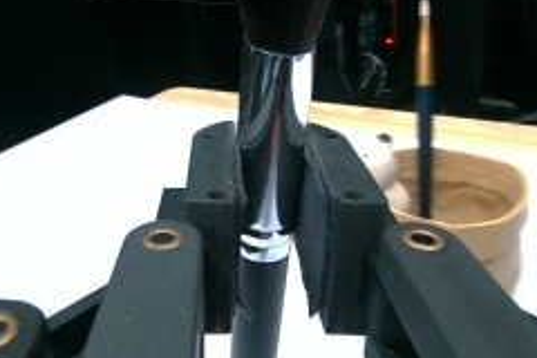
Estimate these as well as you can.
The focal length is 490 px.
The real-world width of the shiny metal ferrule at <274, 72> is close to 1.2 cm.
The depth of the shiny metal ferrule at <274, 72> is 8.6 cm.
